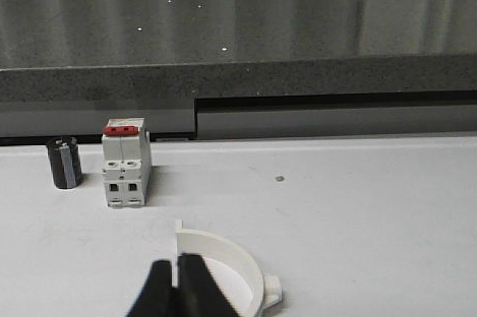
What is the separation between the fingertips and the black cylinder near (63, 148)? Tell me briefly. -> Measured from the fingertips, the black cylinder near (63, 148) is 38.7 cm away.
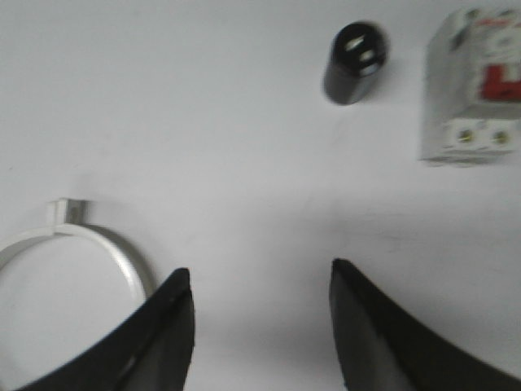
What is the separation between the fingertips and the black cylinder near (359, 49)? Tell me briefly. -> Measured from the fingertips, the black cylinder near (359, 49) is 14.9 cm away.
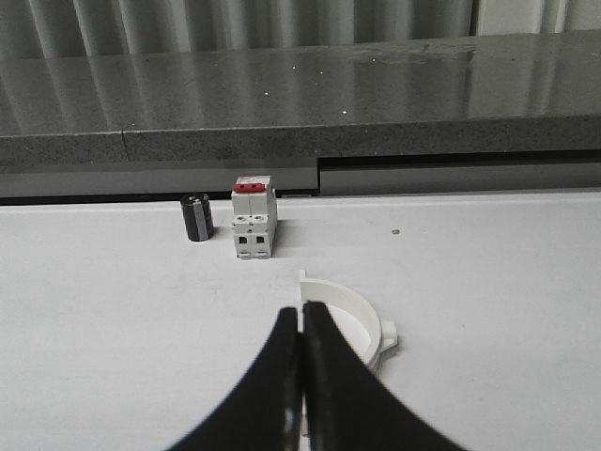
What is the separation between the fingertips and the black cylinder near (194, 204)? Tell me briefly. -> Measured from the fingertips, the black cylinder near (194, 204) is 38.9 cm away.
